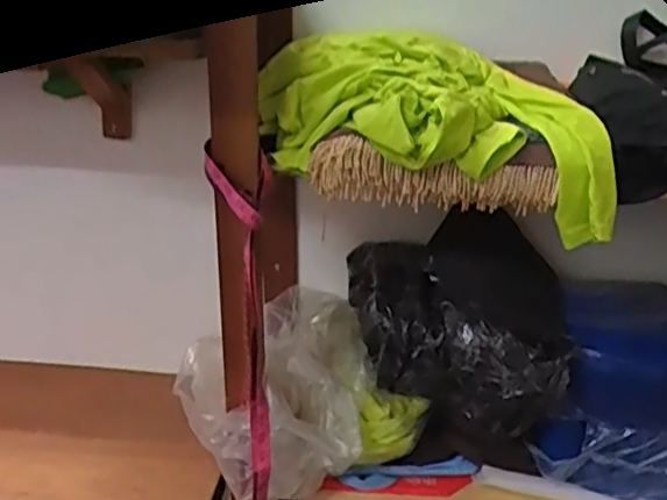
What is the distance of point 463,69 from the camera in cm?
99.2

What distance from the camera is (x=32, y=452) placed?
46.60 inches

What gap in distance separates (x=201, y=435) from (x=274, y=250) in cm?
35.9

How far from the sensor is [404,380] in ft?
3.465

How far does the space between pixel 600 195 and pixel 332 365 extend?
48.8cm

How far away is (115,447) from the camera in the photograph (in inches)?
47.25

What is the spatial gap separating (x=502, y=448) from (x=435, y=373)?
0.656ft

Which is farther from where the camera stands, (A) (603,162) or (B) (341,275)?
(B) (341,275)

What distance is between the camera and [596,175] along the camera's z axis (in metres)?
0.836

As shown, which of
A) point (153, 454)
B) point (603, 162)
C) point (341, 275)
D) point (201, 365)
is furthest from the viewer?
point (341, 275)

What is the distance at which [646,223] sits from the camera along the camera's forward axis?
115.1 centimetres

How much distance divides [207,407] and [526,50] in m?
0.767

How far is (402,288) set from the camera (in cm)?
105.7

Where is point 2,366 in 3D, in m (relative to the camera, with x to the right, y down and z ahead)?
(-0.668, 0.237, 1.430)

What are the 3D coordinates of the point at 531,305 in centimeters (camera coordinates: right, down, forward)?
(30.1, 8.4, 107.5)

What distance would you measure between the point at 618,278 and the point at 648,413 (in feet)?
0.799

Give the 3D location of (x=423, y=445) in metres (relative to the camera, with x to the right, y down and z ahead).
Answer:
(0.139, 0.305, 1.100)

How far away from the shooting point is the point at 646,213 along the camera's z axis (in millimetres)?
1145

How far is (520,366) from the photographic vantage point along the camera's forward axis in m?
0.970

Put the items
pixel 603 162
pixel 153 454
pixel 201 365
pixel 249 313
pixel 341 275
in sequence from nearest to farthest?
pixel 603 162 → pixel 249 313 → pixel 201 365 → pixel 153 454 → pixel 341 275

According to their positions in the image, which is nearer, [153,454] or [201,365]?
[201,365]

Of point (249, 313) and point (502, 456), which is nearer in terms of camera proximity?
point (249, 313)

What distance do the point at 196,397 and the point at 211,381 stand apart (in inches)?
1.55
